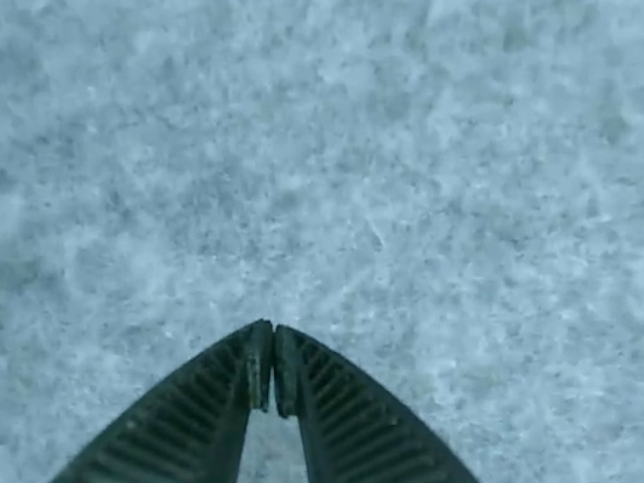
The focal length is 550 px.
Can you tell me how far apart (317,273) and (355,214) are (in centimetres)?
1.7

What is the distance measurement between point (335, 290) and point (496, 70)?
0.197 ft

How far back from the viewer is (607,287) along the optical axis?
126 mm

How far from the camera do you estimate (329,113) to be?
121mm

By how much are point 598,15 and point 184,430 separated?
0.375ft

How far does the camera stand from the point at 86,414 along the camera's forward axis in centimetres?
13.9

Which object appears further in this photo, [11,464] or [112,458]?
[11,464]

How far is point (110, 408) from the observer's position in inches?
5.45

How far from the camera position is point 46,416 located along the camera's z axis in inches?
5.49

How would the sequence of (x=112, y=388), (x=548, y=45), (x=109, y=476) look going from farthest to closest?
(x=112, y=388) > (x=548, y=45) > (x=109, y=476)

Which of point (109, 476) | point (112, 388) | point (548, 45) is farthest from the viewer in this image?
point (112, 388)

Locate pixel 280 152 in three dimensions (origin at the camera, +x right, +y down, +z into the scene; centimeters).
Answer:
(-0.9, -2.0, 12.3)

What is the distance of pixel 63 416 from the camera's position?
13.9 cm

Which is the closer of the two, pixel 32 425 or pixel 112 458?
pixel 112 458

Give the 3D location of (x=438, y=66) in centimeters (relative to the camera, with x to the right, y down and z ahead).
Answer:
(2.5, -3.8, 11.8)

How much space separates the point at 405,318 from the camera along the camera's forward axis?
13.0 cm

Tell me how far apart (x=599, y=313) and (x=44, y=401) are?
0.137 m

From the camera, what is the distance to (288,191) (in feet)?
0.408

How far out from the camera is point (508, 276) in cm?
12.6

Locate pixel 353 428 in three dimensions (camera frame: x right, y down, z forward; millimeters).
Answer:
(5, 32, 95)

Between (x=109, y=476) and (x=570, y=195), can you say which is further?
(x=570, y=195)

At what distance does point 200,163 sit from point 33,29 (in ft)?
0.152

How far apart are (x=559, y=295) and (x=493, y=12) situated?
64 mm
